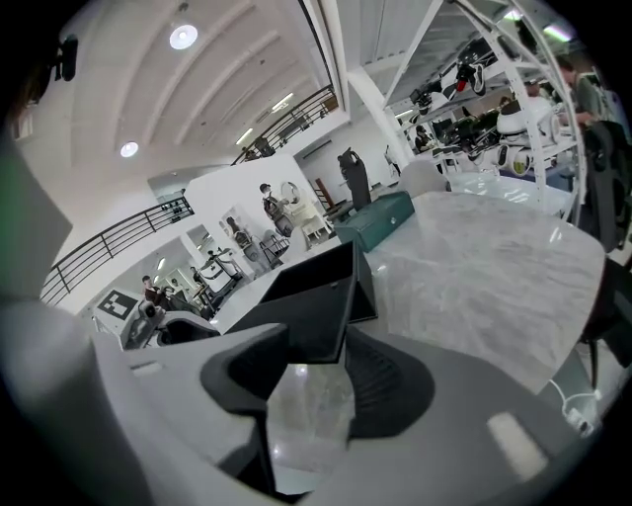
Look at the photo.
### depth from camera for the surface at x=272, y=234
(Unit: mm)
The surface at x=272, y=234 sits about 4042 millimeters away.

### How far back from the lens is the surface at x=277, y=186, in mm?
Its depth is about 3394 millimeters.

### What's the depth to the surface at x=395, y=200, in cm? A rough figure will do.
That's 43 centimeters.

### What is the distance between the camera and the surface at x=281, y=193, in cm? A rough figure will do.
Its depth is about 346 centimeters.

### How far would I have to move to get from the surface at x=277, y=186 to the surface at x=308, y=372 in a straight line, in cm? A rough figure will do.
It's about 378 centimeters.

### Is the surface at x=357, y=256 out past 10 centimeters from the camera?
Yep.

